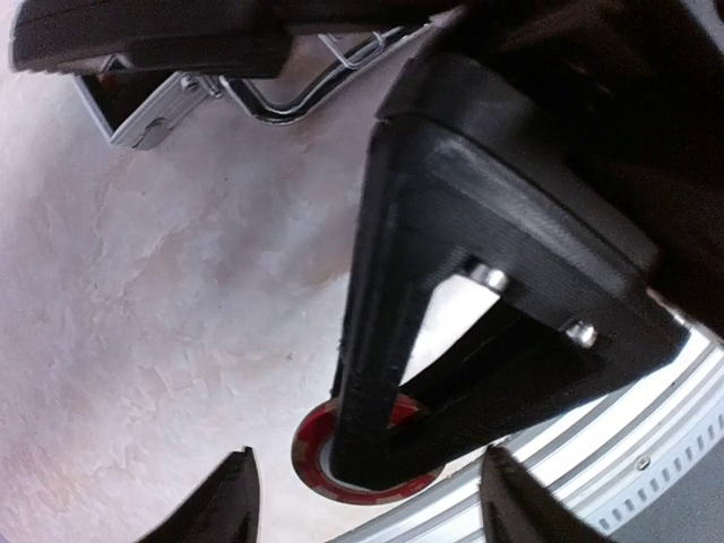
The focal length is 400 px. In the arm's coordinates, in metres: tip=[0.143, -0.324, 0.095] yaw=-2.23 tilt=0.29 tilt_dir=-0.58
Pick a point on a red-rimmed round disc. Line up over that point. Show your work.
Red-rimmed round disc: pixel (311, 451)
Where the gripper would land: (367, 470)
Offset right in the image ≈ -0.013 m
Offset up in the image ≈ 0.012 m
Image right, in the arm's axes = (cos(yaw), sin(yaw)) = (cos(-2.23), sin(-2.23)) = (-0.612, -0.790)
Image up, in the arm's axes = (-sin(yaw), cos(yaw)) = (0.790, -0.612)
Move = offset right · image right + offset up · image up = -0.013 · (-0.612, -0.790) + 0.012 · (0.790, -0.612) = (0.017, 0.003) m
Goal = tip + move = (0.143, -0.324) + (0.017, 0.003) = (0.160, -0.321) m
Distance to move = √(0.017² + 0.003²) = 0.017 m
Already lined up (within 0.02 m)? 0.017 < 0.02, so yes
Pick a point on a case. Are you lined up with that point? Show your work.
Case: pixel (147, 119)
Where the gripper would land: (367, 470)
Offset right in the image ≈ -0.089 m
Offset up in the image ≈ 0.107 m
Image right, in the arm's axes = (cos(yaw), sin(yaw)) = (cos(-2.23), sin(-2.23)) = (-0.612, -0.790)
Image up, in the arm's axes = (-sin(yaw), cos(yaw)) = (0.790, -0.612)
Move = offset right · image right + offset up · image up = -0.089 · (-0.612, -0.790) + 0.107 · (0.790, -0.612) = (0.139, 0.005) m
Goal = tip + move = (0.143, -0.324) + (0.139, 0.005) = (0.282, -0.319) m
Distance to move = √(0.139² + 0.005²) = 0.139 m
Lined up (within 0.02 m)? 0.139 ≥ 0.02, so no
